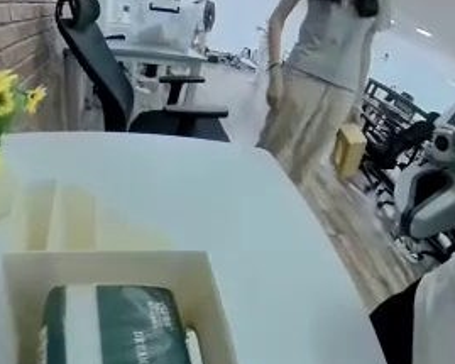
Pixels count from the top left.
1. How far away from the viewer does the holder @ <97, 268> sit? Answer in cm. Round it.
11 cm
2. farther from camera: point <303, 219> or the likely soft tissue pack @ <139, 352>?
Point <303, 219>
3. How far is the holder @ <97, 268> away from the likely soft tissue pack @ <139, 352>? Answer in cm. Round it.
5 cm
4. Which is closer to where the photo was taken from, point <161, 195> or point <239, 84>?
Point <161, 195>
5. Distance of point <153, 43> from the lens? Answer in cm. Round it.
158 cm
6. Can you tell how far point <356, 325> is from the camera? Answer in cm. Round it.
28 cm
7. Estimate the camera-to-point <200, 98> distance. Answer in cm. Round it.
352 cm
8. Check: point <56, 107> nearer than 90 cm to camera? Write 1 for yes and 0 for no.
0
